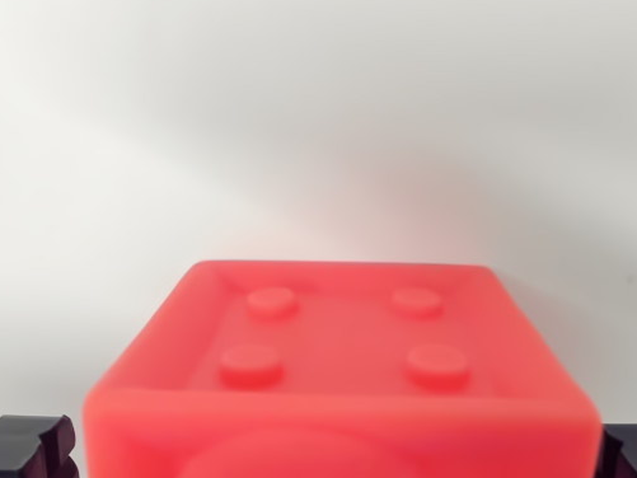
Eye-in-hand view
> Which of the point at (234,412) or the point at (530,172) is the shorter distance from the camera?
The point at (234,412)
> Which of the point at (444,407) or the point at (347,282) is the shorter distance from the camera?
The point at (444,407)
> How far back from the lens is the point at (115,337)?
122mm
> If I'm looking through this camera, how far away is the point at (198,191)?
114mm
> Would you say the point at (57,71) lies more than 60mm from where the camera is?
Yes
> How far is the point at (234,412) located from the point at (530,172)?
69mm
